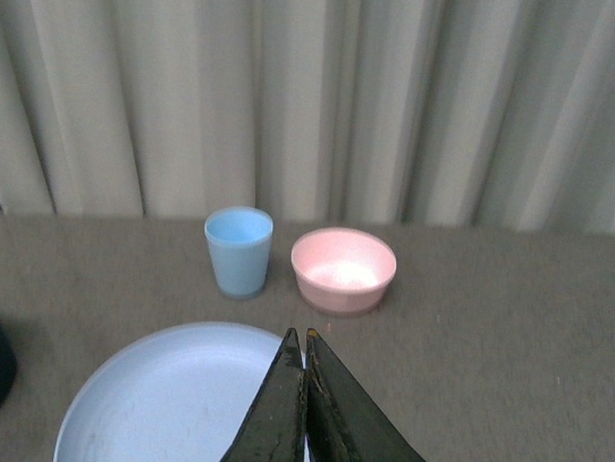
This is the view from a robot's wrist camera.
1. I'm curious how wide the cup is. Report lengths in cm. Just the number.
6.5
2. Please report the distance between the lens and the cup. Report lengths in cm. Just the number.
54.9
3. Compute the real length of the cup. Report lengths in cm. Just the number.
10.8
